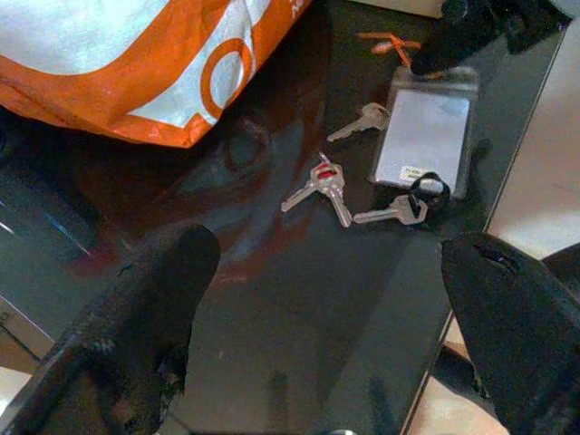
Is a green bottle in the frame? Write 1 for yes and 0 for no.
0
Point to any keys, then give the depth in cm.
(319,186), 24 cm
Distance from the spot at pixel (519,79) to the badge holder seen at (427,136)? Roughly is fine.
11 cm
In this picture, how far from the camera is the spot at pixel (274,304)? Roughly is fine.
21 cm
